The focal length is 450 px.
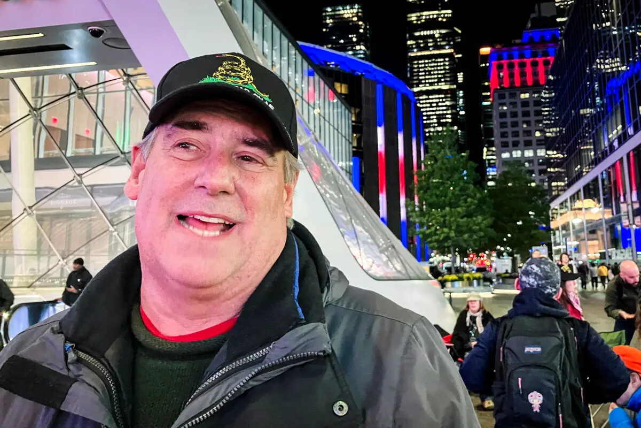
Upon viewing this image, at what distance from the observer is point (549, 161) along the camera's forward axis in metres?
76.5

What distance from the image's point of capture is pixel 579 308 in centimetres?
502

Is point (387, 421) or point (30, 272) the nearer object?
point (387, 421)

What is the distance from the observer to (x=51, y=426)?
1.19 meters

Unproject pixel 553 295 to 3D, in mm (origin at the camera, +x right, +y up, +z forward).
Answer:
(1527, -535, 2922)

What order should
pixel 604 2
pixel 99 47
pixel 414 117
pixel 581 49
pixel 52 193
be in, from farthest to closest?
pixel 414 117 → pixel 581 49 → pixel 604 2 → pixel 52 193 → pixel 99 47

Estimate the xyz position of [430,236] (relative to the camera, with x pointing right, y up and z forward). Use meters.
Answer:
(7.32, -1.51, 29.52)

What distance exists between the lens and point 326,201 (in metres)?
7.82

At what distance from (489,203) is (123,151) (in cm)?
2704

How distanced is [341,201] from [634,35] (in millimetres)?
35124

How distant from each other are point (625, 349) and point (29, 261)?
594 inches

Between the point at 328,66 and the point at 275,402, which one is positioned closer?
the point at 275,402

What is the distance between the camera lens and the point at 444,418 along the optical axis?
3.66ft

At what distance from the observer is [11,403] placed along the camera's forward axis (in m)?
1.29

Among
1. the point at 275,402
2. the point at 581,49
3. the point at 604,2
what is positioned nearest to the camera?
the point at 275,402

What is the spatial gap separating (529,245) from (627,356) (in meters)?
36.8

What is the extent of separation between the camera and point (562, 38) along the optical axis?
6012 centimetres

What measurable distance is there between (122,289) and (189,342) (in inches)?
13.3

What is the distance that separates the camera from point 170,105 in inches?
51.7

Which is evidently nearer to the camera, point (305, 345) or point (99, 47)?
point (305, 345)

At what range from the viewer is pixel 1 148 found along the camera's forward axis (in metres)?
13.9

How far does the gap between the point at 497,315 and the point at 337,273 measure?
12966 millimetres

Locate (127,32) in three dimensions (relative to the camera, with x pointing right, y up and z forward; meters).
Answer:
(-2.86, 2.69, 6.61)
